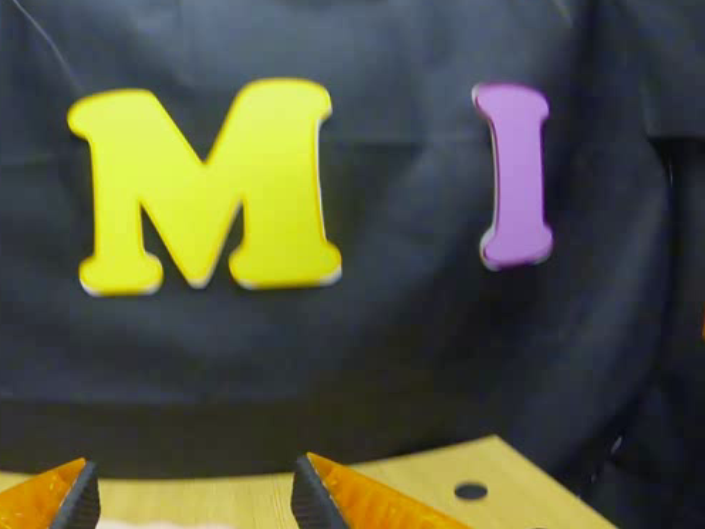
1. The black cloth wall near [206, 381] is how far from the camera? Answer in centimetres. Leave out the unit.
53.2
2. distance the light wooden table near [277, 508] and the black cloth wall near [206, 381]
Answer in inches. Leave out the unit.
9.5
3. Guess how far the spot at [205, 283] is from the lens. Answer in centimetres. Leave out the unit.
51.7
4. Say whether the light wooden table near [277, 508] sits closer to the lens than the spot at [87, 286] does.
no
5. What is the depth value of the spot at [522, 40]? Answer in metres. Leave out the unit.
0.637
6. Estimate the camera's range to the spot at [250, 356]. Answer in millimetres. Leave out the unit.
546
